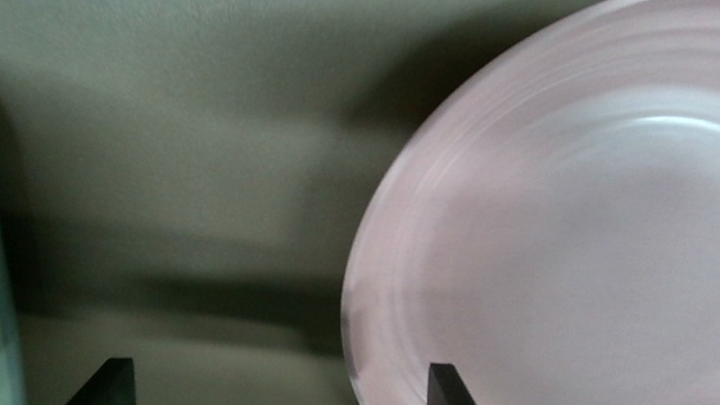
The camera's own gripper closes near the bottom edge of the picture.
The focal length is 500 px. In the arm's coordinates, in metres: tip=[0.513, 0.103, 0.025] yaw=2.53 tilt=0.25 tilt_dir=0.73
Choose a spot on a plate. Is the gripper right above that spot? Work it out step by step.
Plate: pixel (535, 250)
Where the gripper would land: (291, 335)
Gap right in the image ≈ 0.088 m
Gap up in the image ≈ 0.037 m
Image right, in the arm's axes = (cos(yaw), sin(yaw)) = (cos(2.53), sin(2.53)) = (-0.819, 0.574)
Image up, in the arm's axes = (-sin(yaw), cos(yaw)) = (-0.574, -0.819)
Move = gap right × image right + gap up × image up = 0.088 × (-0.819, 0.574) + 0.037 × (-0.574, -0.819) = (-0.093, 0.020) m
Target = tip + move = (0.513, 0.103) + (-0.093, 0.020) = (0.420, 0.123) m
Length of the move = √((-0.093)² + 0.020²) = 0.095 m
Lined up (within 0.02 m)? 0.095 ≥ 0.02, so no
